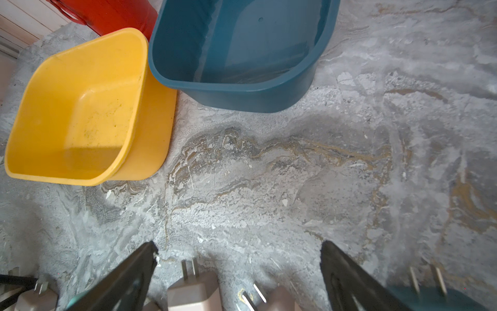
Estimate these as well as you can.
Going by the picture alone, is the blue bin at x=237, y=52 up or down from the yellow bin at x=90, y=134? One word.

up

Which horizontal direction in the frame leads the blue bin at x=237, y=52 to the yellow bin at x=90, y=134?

left

